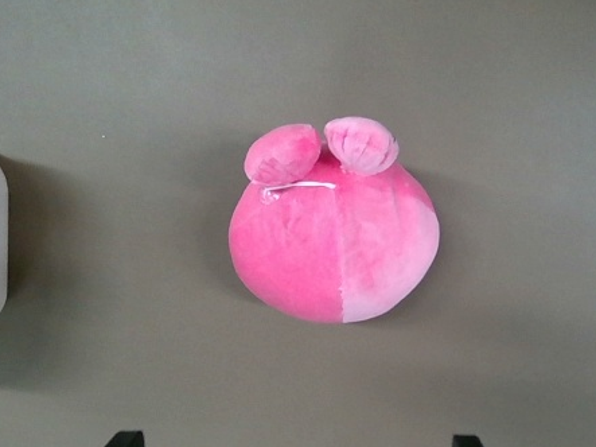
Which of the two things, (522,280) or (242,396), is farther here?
(242,396)

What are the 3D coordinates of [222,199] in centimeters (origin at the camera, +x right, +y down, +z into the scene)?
(-7.8, -2.4, 55.8)

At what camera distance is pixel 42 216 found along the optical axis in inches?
22.83

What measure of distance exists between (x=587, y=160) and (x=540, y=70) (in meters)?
0.104

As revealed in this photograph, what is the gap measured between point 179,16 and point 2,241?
0.295 meters

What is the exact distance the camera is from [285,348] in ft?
1.869

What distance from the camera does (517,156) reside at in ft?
1.713

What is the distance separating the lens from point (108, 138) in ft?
1.846

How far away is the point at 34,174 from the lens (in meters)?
0.575

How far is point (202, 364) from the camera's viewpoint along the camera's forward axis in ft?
1.909

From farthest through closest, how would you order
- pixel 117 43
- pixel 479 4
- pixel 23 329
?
pixel 23 329, pixel 117 43, pixel 479 4

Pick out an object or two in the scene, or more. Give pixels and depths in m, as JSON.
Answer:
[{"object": "toy", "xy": [335, 236], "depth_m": 0.413}]

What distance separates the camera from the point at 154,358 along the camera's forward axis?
0.587 metres

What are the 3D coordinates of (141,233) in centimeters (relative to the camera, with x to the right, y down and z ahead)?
(-16.6, 1.2, 57.1)

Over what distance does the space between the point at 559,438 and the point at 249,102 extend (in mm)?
500

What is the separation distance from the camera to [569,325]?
21.07 inches

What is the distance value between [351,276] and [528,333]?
0.820ft

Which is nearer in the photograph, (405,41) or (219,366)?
(405,41)
